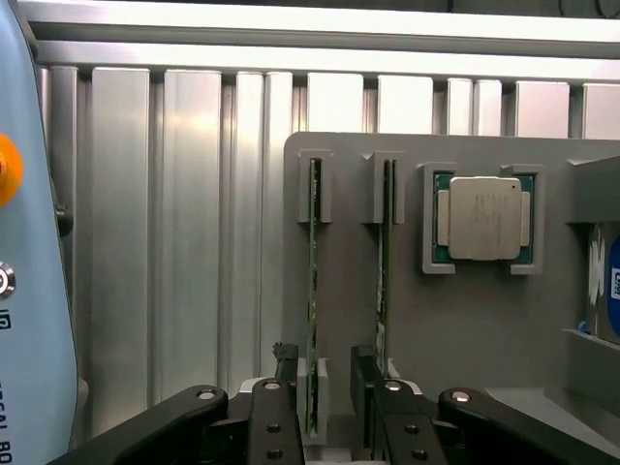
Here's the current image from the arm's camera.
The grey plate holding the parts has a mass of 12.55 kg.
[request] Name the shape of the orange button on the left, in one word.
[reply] Round
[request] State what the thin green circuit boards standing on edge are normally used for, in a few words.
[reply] Computer memory
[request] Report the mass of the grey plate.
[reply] The grey plate has a mass of 12.55 kg.
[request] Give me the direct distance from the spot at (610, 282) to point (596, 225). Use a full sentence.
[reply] The distance separating the spot at (610, 282) and point (596, 225) is roughly 3.1 cm.
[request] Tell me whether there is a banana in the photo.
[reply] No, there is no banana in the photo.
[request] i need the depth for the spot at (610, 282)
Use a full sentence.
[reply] The camera sees the spot at (610, 282) at a depth of 19.2 cm.
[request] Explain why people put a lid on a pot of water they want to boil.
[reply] A lid keeps heat in, so the water boils sooner.
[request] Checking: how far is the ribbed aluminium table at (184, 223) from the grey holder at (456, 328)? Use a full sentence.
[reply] A straight line from the ribbed aluminium table at (184, 223) to the grey holder at (456, 328) would be 16.2 cm long.
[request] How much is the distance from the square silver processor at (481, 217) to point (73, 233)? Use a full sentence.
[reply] Measured in 3D, the distance from the square silver processor at (481, 217) to point (73, 233) is 22.0 cm.
